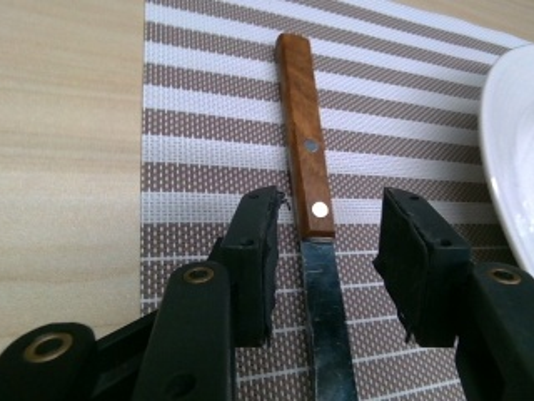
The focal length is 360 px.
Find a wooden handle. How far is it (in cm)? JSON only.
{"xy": [294, 55], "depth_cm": 16.0}
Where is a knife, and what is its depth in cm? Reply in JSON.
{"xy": [332, 373], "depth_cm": 9.5}
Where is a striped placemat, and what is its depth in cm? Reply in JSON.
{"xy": [404, 59], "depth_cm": 20.7}
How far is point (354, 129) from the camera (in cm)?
16.9
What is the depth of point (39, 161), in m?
0.113
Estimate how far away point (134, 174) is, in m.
0.122
